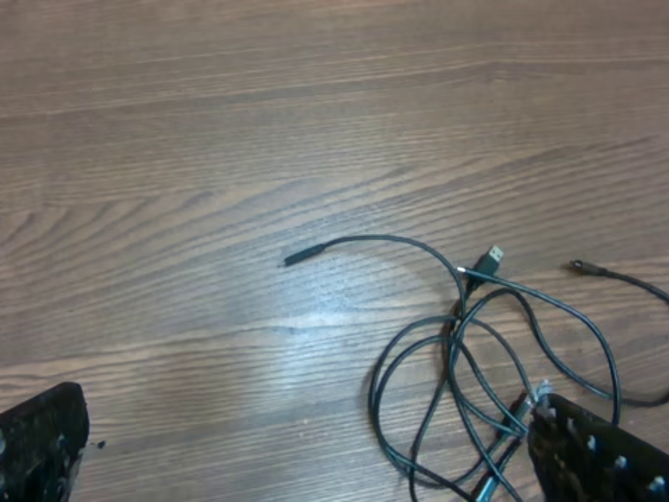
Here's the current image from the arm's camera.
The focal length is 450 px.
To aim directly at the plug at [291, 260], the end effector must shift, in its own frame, down.
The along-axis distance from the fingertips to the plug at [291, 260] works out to 27.8 centimeters.
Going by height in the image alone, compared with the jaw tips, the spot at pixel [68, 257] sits higher.
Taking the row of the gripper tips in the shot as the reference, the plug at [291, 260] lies above it.
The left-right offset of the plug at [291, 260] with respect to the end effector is 2.1 centimeters to the left.
